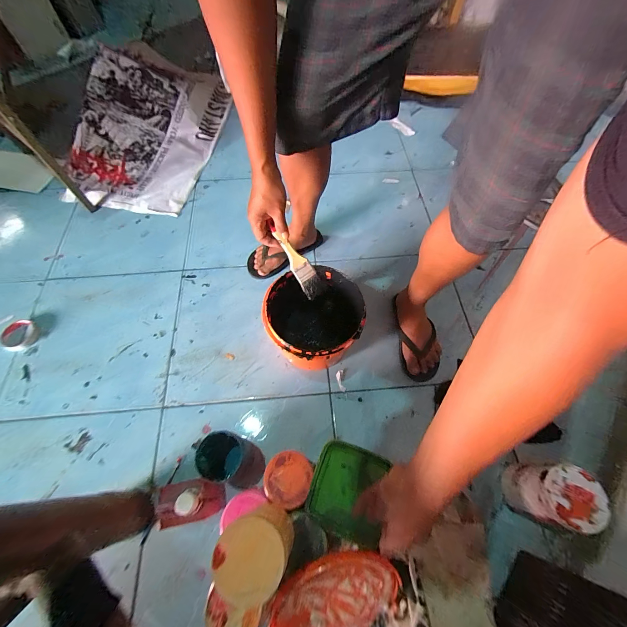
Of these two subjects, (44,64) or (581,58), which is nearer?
(581,58)

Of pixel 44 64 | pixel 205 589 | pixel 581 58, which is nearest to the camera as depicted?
pixel 581 58

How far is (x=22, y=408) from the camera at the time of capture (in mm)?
684

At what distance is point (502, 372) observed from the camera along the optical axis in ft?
0.699

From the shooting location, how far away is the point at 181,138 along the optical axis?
3.569ft

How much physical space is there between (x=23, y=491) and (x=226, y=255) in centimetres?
69.6

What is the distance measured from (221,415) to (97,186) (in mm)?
896

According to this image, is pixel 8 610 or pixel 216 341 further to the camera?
pixel 216 341

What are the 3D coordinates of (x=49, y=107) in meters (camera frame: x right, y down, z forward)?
(-1.059, -0.826, 1.159)

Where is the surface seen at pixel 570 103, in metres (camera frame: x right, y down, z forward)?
(0.248, -0.203, 0.280)

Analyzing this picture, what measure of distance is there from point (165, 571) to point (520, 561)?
665 millimetres

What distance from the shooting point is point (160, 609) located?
51.5cm

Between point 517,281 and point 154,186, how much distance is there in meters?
1.134

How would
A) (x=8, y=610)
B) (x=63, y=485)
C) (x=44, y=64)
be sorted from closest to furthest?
1. (x=8, y=610)
2. (x=63, y=485)
3. (x=44, y=64)

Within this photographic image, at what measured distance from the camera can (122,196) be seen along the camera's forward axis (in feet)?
3.200

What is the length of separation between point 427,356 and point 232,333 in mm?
504

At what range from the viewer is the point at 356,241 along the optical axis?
0.945 meters

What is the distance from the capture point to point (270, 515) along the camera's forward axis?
47.2 cm

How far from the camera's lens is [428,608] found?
46.3cm

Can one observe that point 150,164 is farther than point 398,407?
Yes

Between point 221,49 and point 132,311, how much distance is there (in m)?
0.666

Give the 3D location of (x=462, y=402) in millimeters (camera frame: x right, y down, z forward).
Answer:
(132, 79, 257)

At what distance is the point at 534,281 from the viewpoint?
0.195 m
